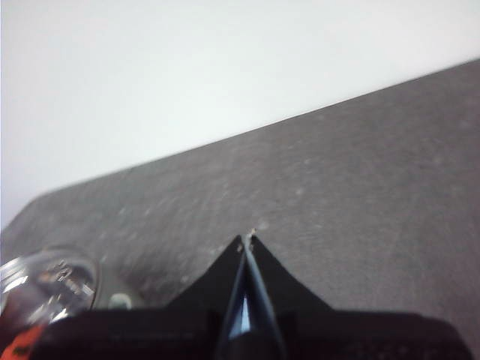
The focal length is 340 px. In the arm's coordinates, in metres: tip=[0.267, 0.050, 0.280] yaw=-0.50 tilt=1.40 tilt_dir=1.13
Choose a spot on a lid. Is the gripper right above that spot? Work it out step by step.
Lid: at (49, 281)
Going straight down, the gripper lands: below the picture
Gap right in the picture ≈ -0.323 m
Gap up in the picture ≈ 0.205 m
Picture right, in the arm's axes = (cos(yaw), sin(yaw)) = (cos(-0.50), sin(-0.50)) = (0.878, -0.479)
Picture up, in the arm's axes = (-sin(yaw), cos(yaw)) = (0.479, 0.878)
Move = gap right × picture right + gap up × picture up = -0.323 × (0.878, -0.479) + 0.205 × (0.479, 0.878) = (-0.185, 0.335) m
New position = tip + move = (0.267, 0.050) + (-0.185, 0.335) = (0.082, 0.385) m
Distance to move = √((-0.185)² + 0.335²) = 0.383 m
Lined up (within 0.02 m)? 0.383 ≥ 0.02, so no
